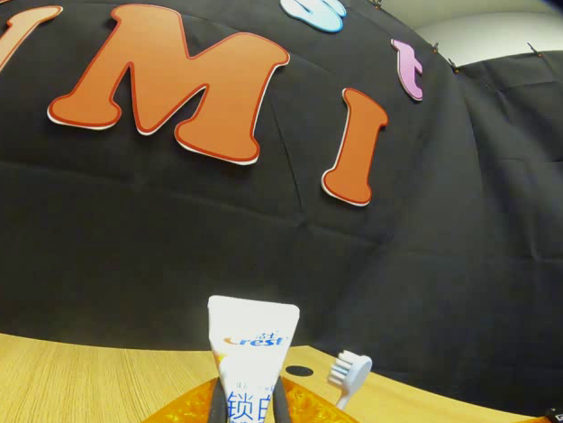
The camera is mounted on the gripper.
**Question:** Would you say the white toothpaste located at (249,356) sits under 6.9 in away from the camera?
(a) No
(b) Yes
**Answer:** b

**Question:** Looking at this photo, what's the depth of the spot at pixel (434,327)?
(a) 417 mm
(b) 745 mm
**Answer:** b

